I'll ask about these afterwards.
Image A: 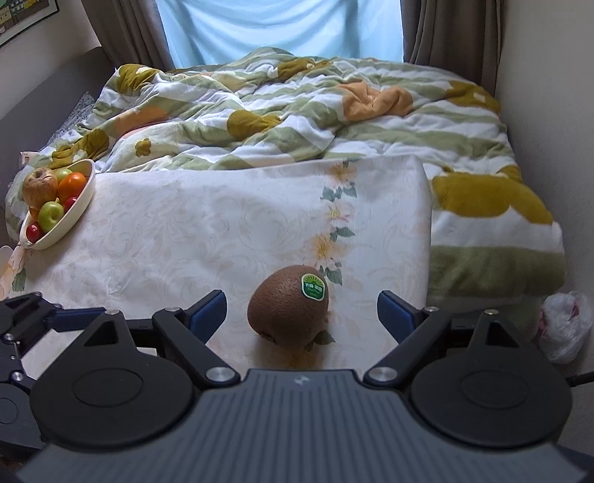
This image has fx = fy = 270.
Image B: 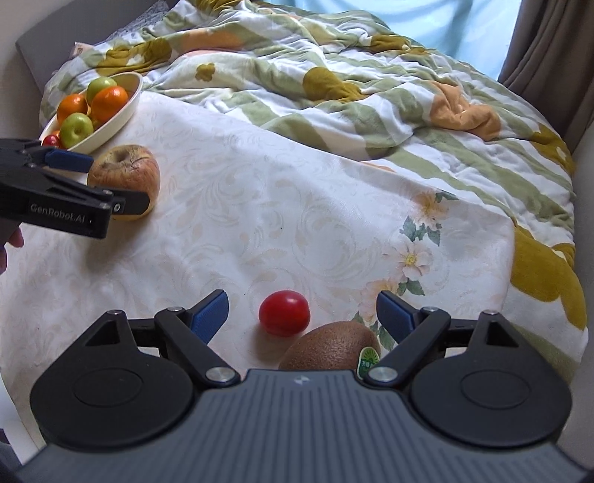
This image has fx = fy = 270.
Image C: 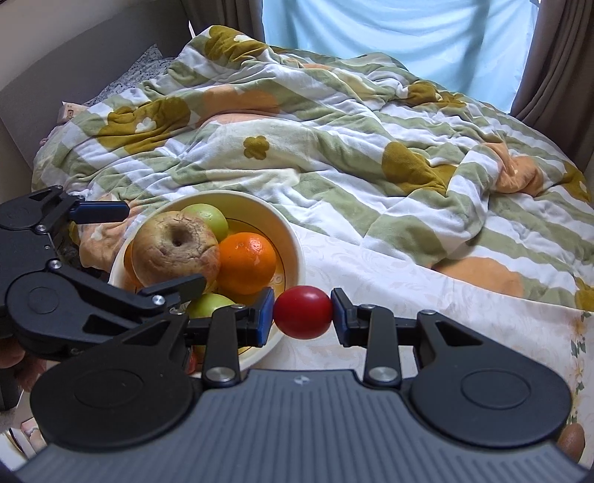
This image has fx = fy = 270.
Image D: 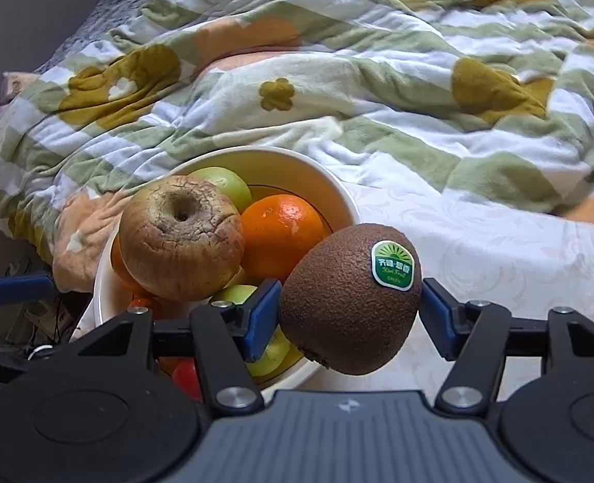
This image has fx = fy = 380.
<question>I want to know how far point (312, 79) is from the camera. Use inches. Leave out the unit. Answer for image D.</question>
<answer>23.4</answer>
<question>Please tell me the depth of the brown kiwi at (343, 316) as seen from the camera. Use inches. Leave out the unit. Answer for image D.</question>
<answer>4.5</answer>
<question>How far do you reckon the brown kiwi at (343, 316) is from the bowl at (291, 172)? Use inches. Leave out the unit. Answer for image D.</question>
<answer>6.8</answer>
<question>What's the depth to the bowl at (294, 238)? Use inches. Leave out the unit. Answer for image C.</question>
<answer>9.6</answer>
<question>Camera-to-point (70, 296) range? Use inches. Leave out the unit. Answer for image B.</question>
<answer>7.1</answer>
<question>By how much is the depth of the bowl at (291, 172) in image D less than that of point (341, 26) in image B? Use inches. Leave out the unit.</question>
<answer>21.2</answer>
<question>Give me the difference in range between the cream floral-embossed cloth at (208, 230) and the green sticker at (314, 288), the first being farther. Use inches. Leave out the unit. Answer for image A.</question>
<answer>3.5</answer>
